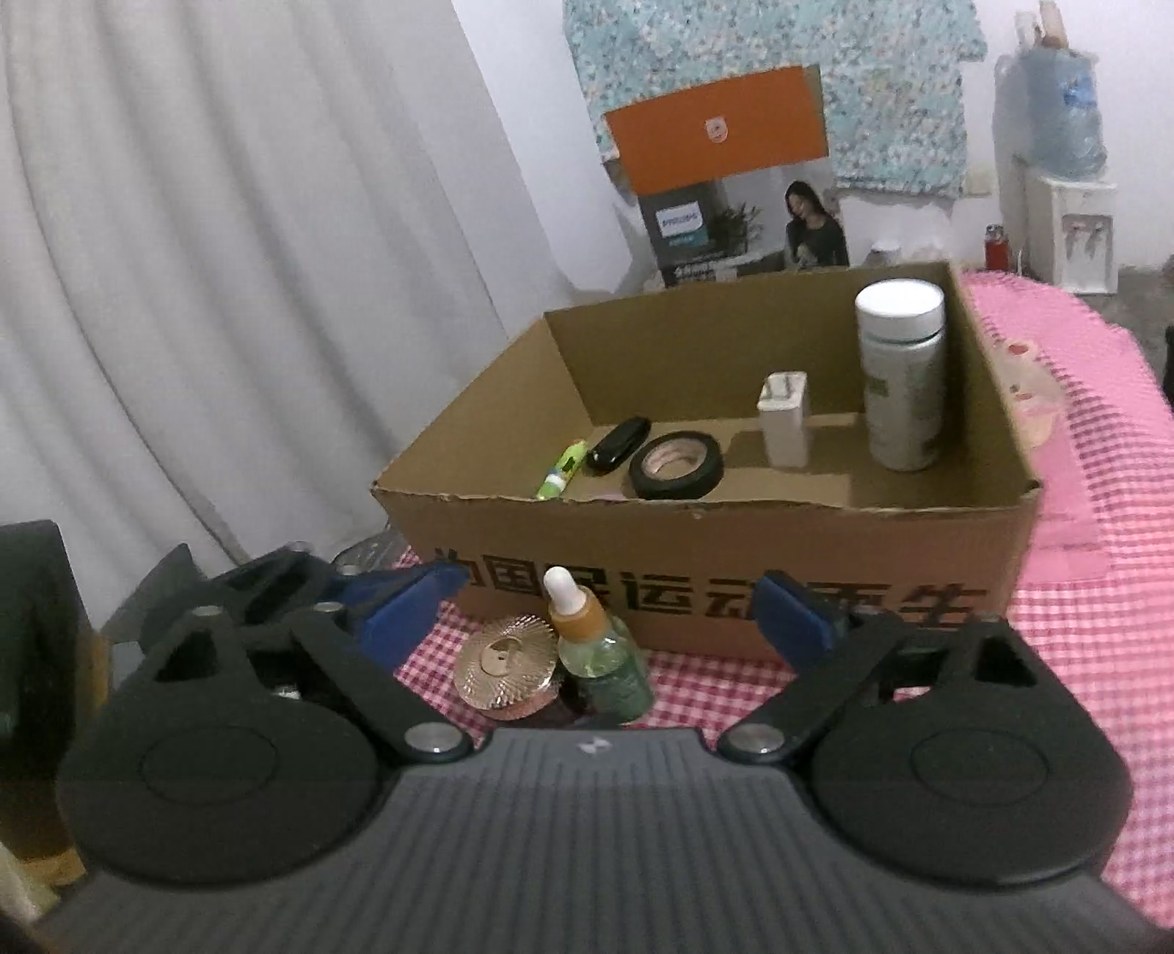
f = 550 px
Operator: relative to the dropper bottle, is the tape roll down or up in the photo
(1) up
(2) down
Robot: 1
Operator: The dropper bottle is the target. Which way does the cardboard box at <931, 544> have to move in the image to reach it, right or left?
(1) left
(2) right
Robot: 1
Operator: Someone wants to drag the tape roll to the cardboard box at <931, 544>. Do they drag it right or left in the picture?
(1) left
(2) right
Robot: 2
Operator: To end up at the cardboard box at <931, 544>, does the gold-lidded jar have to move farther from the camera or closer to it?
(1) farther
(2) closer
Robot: 2
